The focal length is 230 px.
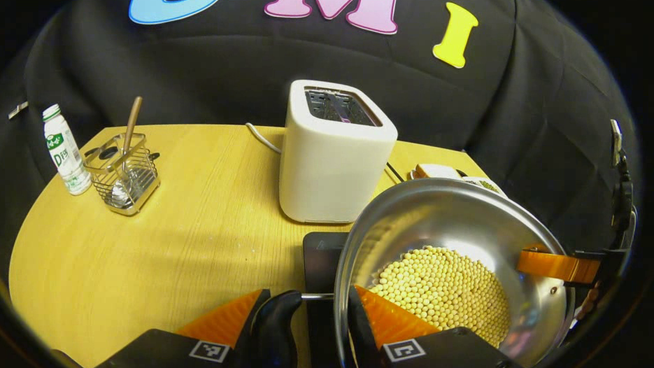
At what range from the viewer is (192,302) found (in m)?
0.185

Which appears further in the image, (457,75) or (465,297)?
(457,75)

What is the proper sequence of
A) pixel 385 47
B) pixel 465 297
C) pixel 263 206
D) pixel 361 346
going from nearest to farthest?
pixel 361 346
pixel 465 297
pixel 263 206
pixel 385 47

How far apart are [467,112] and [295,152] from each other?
826mm

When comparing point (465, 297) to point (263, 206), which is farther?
point (263, 206)

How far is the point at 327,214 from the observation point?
30.2 cm

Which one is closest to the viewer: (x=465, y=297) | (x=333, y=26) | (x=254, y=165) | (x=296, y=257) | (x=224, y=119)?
(x=465, y=297)

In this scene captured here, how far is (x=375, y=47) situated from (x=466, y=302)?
67.2cm

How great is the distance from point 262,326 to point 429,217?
196mm

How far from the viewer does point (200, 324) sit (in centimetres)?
7.3

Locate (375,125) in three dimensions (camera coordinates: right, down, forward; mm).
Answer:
(58, -78, 257)

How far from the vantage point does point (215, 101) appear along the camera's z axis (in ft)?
1.809

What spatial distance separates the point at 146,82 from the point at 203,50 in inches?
7.96

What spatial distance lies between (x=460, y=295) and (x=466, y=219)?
0.325 ft

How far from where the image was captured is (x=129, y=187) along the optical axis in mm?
231

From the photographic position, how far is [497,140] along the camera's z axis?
74.8 centimetres

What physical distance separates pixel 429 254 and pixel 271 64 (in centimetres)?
59.8

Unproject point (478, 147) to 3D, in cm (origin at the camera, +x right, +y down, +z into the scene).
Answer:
(68.1, -18.7, 83.8)

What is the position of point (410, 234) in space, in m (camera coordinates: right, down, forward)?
(0.087, 0.058, 0.218)

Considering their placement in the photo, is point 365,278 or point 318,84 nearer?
point 365,278

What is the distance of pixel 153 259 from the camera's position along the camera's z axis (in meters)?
0.207

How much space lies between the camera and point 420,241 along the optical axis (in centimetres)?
22.4

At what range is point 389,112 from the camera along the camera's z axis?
0.688 m
